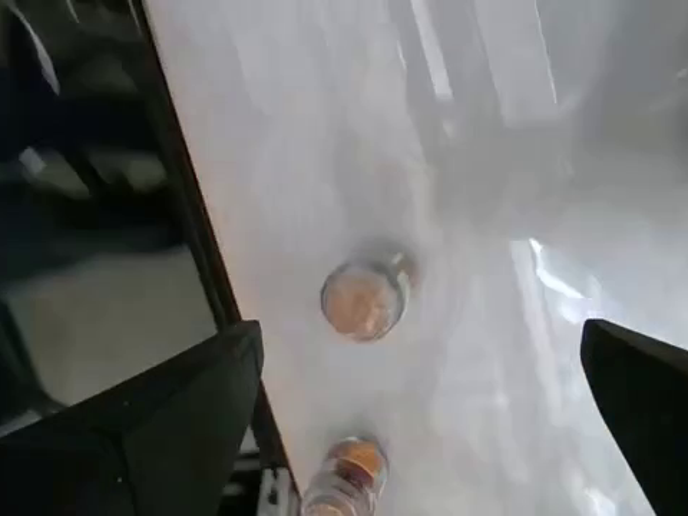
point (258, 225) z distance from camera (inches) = 12
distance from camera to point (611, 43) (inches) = 8
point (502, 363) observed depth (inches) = 10
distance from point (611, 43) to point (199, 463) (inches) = 9
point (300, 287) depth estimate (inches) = 12
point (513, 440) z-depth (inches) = 11
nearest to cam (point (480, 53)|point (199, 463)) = point (199, 463)
